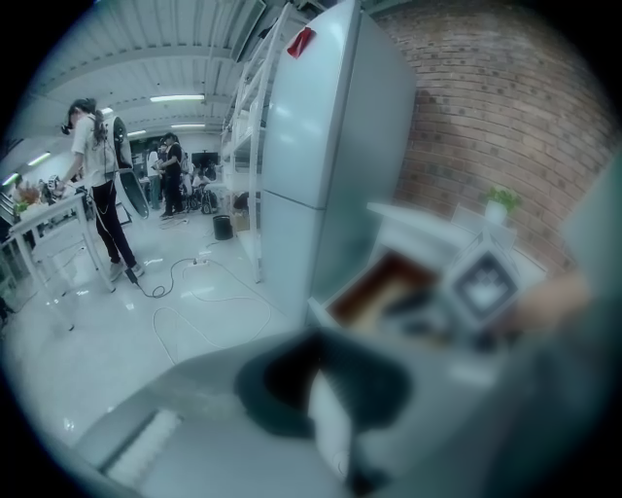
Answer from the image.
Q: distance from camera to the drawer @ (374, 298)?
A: 41.7cm
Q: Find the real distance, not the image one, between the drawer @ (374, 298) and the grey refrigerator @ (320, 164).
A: 42.7cm
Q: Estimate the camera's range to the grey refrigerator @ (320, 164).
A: 38.7cm
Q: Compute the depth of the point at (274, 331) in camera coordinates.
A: 74.2cm
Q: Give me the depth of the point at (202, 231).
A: 169.6cm
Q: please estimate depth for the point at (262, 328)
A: 73.7cm
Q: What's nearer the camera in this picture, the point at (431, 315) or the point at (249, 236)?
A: The point at (431, 315)
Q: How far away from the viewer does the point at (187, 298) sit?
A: 78.2cm
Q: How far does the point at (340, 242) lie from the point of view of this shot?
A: 60.6cm
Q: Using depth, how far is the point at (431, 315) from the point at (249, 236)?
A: 142.7cm
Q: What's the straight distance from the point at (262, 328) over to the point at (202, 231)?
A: 170.0cm
